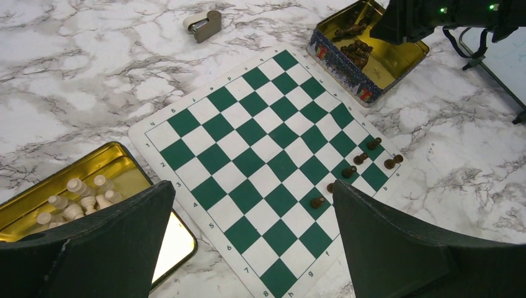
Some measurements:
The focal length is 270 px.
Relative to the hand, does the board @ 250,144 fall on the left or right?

left

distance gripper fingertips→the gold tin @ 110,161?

29.0 cm

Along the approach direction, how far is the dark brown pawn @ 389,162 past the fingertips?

19.0 cm

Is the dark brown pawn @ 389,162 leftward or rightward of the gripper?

right

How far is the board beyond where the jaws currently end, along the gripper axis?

19.7 cm

